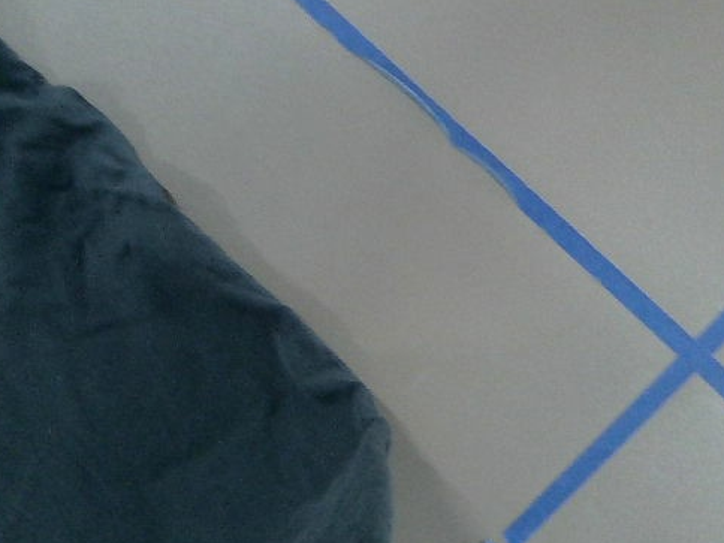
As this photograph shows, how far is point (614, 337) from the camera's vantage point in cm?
31.5

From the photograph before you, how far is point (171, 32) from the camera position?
32.6cm

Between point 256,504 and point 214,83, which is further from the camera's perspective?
point 214,83

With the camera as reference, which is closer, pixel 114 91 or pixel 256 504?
pixel 256 504

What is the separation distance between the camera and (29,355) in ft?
1.023

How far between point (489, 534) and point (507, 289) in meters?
0.114

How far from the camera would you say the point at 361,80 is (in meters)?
0.321

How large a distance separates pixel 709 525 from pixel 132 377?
269mm

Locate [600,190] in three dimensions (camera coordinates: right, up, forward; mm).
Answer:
(107, 36, 314)

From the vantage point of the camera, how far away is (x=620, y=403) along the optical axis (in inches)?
12.45

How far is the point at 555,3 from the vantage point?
31.3 centimetres

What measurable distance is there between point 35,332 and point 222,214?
10.1 centimetres

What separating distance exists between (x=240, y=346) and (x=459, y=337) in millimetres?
101

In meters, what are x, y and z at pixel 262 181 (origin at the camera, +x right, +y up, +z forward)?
(-0.047, 0.042, 0.326)

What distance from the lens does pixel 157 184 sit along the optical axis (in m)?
0.319

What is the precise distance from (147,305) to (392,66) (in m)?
0.157

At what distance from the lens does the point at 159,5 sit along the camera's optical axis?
0.326 metres

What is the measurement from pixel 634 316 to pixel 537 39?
132mm

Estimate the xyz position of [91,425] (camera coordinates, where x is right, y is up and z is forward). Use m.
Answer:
(-0.123, -0.070, 0.310)

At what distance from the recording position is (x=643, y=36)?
0.311 metres
